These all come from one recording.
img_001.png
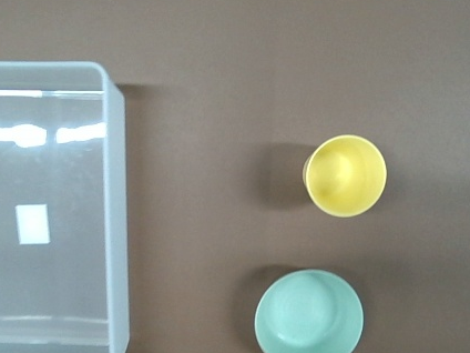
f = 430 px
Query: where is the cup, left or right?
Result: right
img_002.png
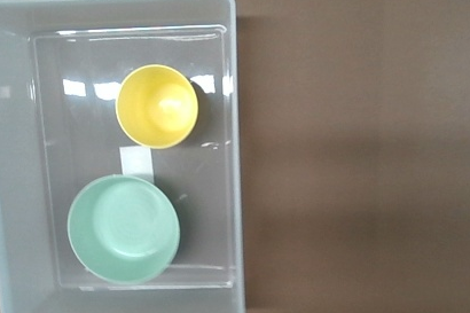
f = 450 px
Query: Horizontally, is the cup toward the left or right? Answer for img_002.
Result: left
